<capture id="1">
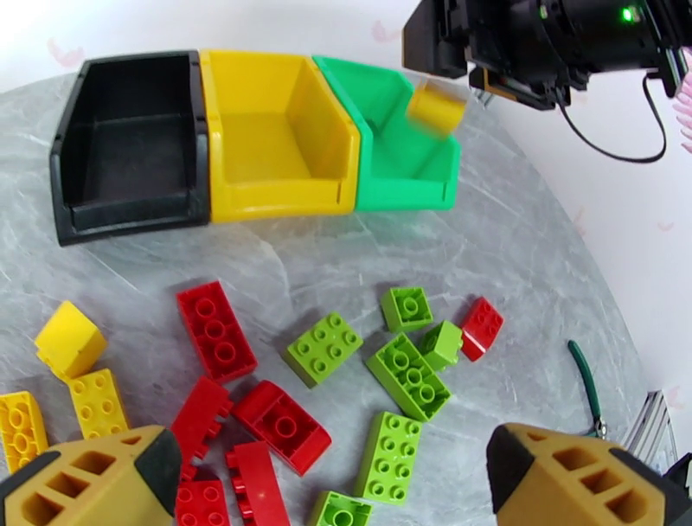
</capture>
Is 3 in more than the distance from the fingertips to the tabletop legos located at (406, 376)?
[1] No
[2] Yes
[1] No

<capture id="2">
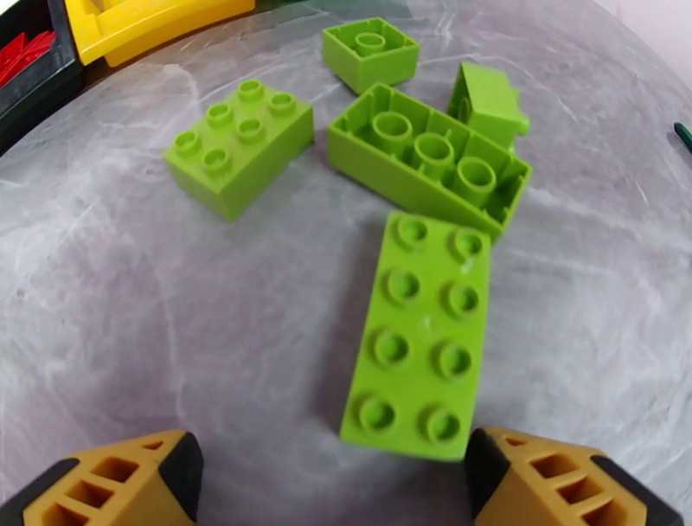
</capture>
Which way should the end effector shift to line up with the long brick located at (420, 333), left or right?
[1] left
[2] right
[2] right

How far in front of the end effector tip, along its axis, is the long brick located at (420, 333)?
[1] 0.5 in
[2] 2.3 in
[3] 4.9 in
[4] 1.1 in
[1] 0.5 in

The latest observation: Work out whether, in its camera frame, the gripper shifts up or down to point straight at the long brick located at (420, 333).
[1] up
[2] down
[1] up

